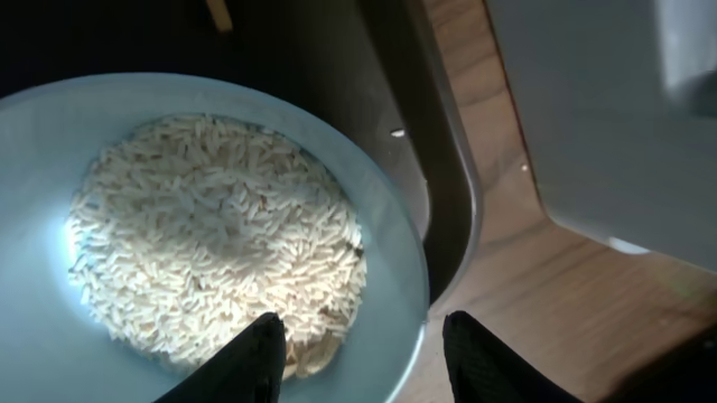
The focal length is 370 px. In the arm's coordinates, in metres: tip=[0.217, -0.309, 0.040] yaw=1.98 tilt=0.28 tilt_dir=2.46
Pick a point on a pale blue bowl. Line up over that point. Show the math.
Pale blue bowl: pixel (385, 263)
Where the gripper would land: (337, 277)
Error right in the picture ≈ 0.012 m
Error up in the picture ≈ 0.010 m
Picture right, in the arm's axes = (cos(yaw), sin(yaw)) = (cos(1.98), sin(1.98)) = (-0.398, 0.917)
Picture up, in the arm's axes = (-sin(yaw), cos(yaw)) = (-0.917, -0.398)
Move = error right · picture right + error up · picture up = 0.012 · (-0.398, 0.917) + 0.010 · (-0.917, -0.398) = (-0.014, 0.007) m
Goal = tip + move = (0.217, -0.309) + (-0.014, 0.007) = (0.203, -0.302) m
Length of the move = √((-0.014)² + 0.007²) = 0.016 m
Lined up already (within 0.02 m)? 0.016 < 0.02, so yes
